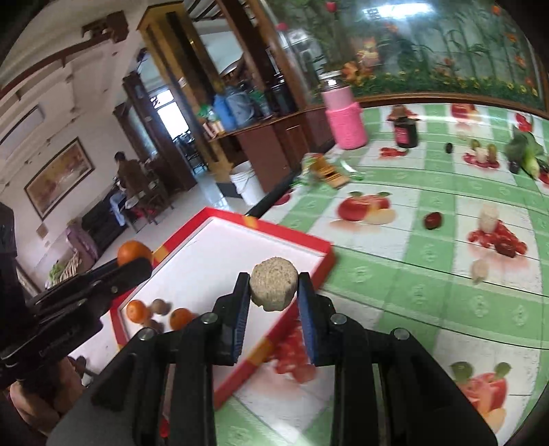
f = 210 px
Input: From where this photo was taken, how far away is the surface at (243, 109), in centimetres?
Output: Depth: 139.4 cm.
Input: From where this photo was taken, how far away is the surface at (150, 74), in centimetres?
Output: Depth: 326.8 cm.
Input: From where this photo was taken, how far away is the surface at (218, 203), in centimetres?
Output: Depth: 247.8 cm.
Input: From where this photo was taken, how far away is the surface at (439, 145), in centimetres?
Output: Depth: 31.7 cm.
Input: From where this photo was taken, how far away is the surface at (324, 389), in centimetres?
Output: Depth: 12.6 cm.
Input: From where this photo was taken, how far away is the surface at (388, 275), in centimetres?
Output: Depth: 18.4 cm.
